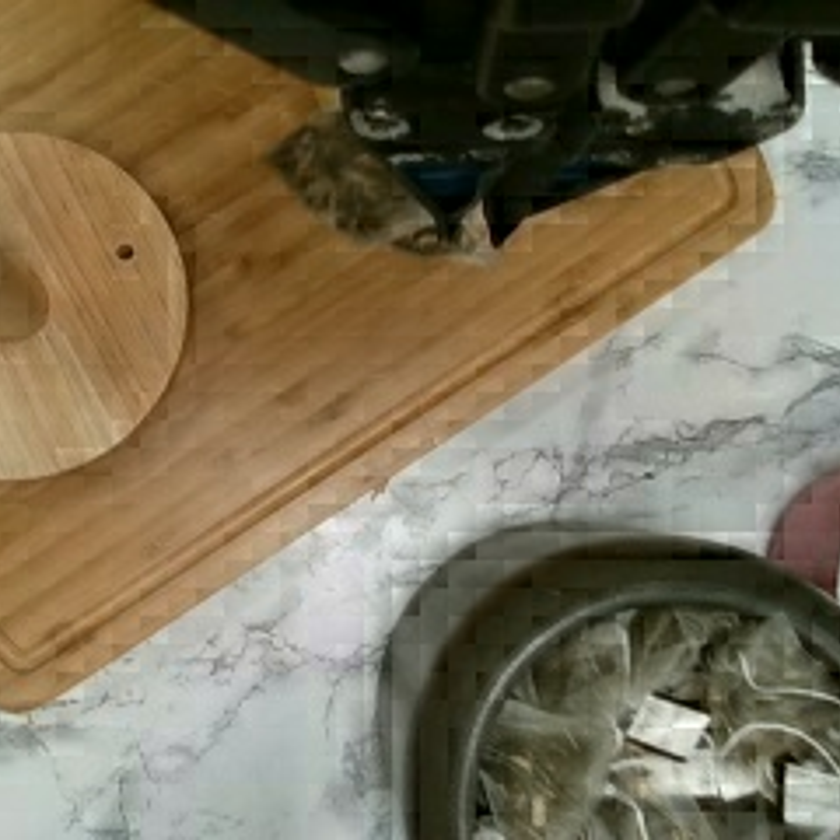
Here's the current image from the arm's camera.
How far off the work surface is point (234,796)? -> 0 mm
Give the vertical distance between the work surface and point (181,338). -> 43 mm
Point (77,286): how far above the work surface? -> 44 mm
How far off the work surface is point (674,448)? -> 0 mm
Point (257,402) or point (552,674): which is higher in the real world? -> point (552,674)
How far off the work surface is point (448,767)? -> 142 mm
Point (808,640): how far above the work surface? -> 145 mm
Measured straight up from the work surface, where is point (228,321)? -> 19 mm
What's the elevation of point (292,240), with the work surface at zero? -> 19 mm
